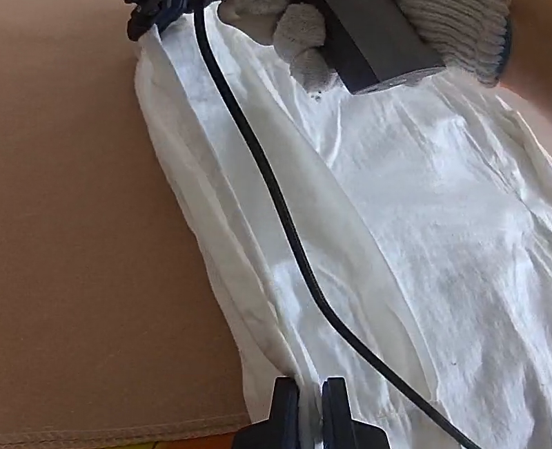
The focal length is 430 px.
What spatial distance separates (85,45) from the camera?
28.4 cm

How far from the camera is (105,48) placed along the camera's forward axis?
0.949 ft

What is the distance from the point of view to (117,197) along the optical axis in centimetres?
19.4

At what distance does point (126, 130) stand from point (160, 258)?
92 millimetres

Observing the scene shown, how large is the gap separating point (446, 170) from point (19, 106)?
30.3 centimetres

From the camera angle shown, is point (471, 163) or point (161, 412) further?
point (471, 163)

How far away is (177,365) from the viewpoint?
0.15 m

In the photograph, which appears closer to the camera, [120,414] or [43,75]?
[120,414]

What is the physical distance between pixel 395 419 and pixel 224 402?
2.61 inches

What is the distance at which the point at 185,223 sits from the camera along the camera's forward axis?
19.7 centimetres

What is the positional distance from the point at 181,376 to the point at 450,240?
0.596 ft

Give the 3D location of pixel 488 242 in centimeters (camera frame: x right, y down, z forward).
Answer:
(14.4, 0.9, 26.4)

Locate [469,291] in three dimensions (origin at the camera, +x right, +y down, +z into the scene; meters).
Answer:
(0.110, 0.036, 0.222)

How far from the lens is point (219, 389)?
14.7 centimetres

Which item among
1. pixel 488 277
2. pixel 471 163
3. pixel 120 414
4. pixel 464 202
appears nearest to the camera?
pixel 120 414

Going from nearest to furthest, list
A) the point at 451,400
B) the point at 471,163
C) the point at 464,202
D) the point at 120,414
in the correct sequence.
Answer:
the point at 120,414, the point at 451,400, the point at 464,202, the point at 471,163

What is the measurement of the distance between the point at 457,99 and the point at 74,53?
384mm

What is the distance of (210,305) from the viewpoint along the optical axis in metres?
0.17

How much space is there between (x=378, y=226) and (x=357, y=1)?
0.13m

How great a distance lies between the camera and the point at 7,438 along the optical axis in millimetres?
108

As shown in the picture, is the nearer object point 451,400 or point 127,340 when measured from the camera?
point 127,340

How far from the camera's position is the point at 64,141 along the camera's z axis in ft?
0.68

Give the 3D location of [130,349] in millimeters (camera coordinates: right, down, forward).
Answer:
(-55, 45, 146)
